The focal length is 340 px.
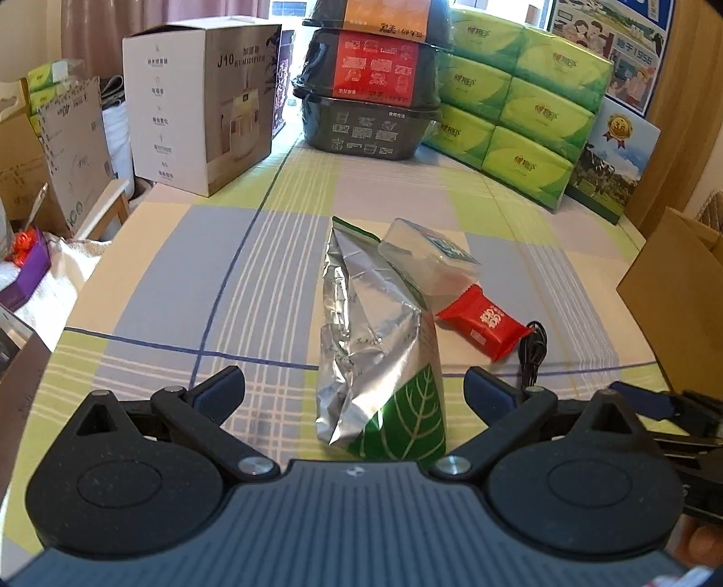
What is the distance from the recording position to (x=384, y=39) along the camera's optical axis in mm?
333

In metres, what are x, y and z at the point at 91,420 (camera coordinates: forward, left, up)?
(0.067, 0.073, -0.037)

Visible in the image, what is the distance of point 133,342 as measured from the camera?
199mm

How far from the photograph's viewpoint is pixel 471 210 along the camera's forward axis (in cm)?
39.4

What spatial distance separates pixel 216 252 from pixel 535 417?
26.8 centimetres

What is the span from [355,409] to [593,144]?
1.865ft

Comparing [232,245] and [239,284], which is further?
[232,245]

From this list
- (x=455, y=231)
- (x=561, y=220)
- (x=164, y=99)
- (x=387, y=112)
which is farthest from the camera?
(x=561, y=220)

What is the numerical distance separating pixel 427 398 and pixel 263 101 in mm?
357

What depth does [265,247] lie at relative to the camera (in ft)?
0.94

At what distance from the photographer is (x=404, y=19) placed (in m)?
0.31

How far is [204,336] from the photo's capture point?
0.21m

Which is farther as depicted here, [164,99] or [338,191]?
[338,191]

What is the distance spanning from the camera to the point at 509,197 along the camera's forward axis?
43.9 cm

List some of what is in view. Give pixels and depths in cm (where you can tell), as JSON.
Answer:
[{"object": "red snack packet", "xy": [483, 323], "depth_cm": 23.2}, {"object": "brown cardboard box", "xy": [678, 289]}, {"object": "white humidifier box", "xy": [198, 104], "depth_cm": 25.5}, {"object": "blue label", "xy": [453, 251]}, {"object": "coiled black cable", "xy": [533, 352]}]

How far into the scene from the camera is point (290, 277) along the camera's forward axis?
26.7 cm

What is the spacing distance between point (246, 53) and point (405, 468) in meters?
0.36

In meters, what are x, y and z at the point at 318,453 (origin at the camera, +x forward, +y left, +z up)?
(0.175, 0.021, -0.094)
